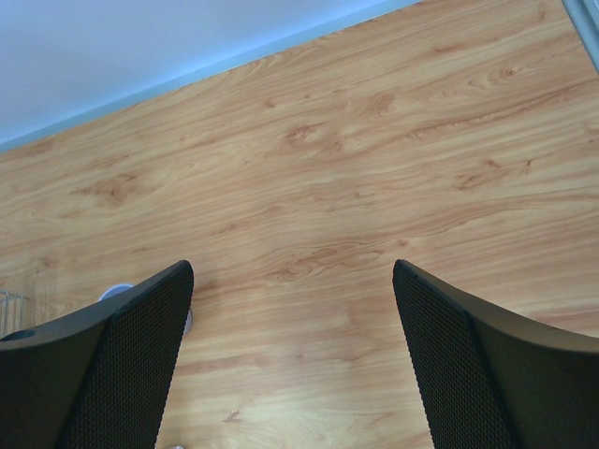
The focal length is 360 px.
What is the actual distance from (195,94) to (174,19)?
11.1 centimetres

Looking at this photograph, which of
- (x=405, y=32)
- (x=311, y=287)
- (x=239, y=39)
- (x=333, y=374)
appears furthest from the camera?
(x=239, y=39)

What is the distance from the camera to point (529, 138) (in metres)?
0.421

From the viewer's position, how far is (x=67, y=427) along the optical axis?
0.071m

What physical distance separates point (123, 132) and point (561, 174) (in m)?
0.631

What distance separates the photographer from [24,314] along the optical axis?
567mm

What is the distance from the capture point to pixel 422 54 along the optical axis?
19.19 inches

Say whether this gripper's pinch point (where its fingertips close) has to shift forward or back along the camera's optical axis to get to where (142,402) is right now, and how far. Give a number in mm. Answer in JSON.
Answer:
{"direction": "back", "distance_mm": 47}

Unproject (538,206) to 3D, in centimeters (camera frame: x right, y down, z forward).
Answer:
(27.1, -1.9, 40.0)

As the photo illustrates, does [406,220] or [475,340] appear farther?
[406,220]

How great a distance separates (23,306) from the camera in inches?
22.50

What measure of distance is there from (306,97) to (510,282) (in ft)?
1.158

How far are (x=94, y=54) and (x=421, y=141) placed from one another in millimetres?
497

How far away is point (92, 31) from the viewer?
509 millimetres

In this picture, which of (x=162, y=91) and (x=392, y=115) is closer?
(x=392, y=115)

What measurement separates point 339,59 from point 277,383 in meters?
0.447

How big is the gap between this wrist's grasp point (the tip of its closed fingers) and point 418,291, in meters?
0.051

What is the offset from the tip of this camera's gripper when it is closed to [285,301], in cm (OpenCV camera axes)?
(-1.1, 7.8, 30.5)

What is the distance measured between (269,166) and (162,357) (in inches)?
16.26

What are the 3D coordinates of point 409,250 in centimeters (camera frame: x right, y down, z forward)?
(13.5, 3.2, 42.8)

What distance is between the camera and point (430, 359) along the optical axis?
0.365 feet

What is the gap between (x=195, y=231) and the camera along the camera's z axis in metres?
0.518

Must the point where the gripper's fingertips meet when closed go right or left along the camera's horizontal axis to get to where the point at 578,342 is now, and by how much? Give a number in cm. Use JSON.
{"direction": "right", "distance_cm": 5.5}

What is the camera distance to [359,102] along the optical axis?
49.6 cm

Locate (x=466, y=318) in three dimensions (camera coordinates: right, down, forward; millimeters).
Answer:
(42, 23, 87)

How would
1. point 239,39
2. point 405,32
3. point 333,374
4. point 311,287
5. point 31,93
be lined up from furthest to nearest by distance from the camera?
point 31,93 > point 239,39 > point 405,32 > point 311,287 > point 333,374
